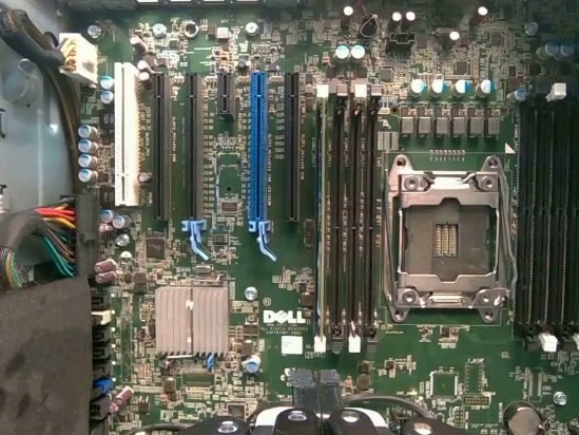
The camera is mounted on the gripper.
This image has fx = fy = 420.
- i need the depth for the point at column 561, row 385
Give it in centimetres. Tell me briefly.
- The point at column 561, row 385 sits about 26 centimeters away.
- What's the 3D distance the point at column 211, row 127 to the point at column 561, row 385, in centimetres? Tell me briefly.
- Looks like 28 centimeters.
- What's the depth to the point at column 211, row 127, in centimetres? Tell me briefly.
- 26 centimeters or so.
- Which is further into the scene, the point at column 30, row 46 or the point at column 400, row 272? Tell me briefly.
- The point at column 400, row 272, by depth.
- What is the depth value of the point at column 518, row 184, in centimetres? Tell me briefly.
- The point at column 518, row 184 sits about 25 centimeters away.
